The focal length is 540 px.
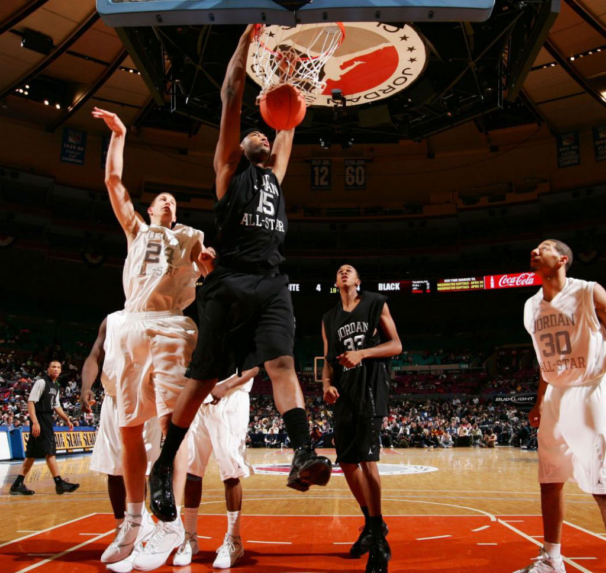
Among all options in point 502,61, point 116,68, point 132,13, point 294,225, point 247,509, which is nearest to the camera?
point 132,13

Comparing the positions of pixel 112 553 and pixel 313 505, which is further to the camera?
pixel 313 505

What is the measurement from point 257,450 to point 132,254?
16.7 meters

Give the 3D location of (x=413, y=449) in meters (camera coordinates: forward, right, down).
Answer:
(19.61, 4.05, 5.95)

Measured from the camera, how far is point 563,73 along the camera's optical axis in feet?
60.7

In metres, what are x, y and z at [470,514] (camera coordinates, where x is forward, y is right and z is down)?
(5.67, 1.76, 2.41)

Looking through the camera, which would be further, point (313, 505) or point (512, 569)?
point (313, 505)

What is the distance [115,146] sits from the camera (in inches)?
161

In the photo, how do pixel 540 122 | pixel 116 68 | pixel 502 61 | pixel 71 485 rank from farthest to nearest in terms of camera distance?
1. pixel 540 122
2. pixel 116 68
3. pixel 502 61
4. pixel 71 485

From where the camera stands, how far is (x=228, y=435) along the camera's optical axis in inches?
174

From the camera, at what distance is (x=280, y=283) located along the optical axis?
121 inches

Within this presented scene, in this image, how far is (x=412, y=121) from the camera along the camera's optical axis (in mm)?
15320

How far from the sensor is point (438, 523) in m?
5.14

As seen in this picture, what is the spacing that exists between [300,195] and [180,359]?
25.4 m

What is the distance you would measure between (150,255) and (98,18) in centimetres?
1428

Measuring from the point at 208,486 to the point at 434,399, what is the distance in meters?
20.9

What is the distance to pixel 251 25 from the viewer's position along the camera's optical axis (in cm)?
334

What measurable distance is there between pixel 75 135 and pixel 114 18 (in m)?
23.1

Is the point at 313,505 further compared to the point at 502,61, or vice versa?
the point at 502,61

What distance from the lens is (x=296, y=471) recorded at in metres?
2.46

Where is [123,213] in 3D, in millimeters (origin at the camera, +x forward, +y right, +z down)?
(4055, -1355, -547)

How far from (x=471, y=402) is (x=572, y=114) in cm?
1375

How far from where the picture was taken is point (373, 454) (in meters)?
4.04
